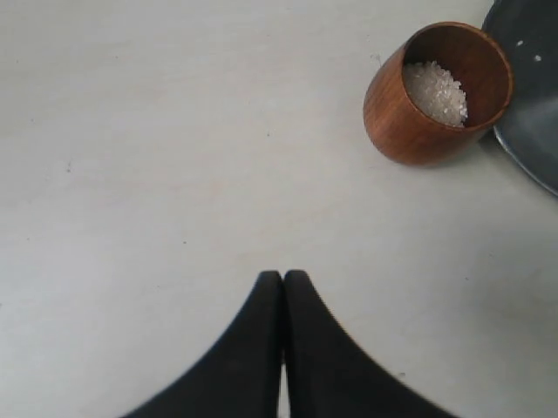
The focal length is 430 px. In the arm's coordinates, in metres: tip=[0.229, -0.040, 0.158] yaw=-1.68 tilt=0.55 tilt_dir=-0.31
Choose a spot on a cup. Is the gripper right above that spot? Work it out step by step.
Cup: pixel (405, 135)
Where the gripper would land: (248, 284)
Gap right in the image ~ 0.088 m
Gap up in the image ~ 0.087 m
Image right, in the arm's axes = (cos(yaw), sin(yaw)) = (cos(-1.68), sin(-1.68)) = (-0.109, -0.994)
Image up, in the arm's axes = (-sin(yaw), cos(yaw)) = (0.994, -0.109)
Move = gap right * image right + gap up * image up = 0.088 * (-0.109, -0.994) + 0.087 * (0.994, -0.109) = (0.077, -0.097) m
New position = tip + move = (0.229, -0.040) + (0.077, -0.097) = (0.306, -0.137) m
Length of the move = sqrt(0.077**2 + (-0.097)**2) = 0.124 m
Lined up (within 0.02 m)? 0.124 >= 0.02, so no
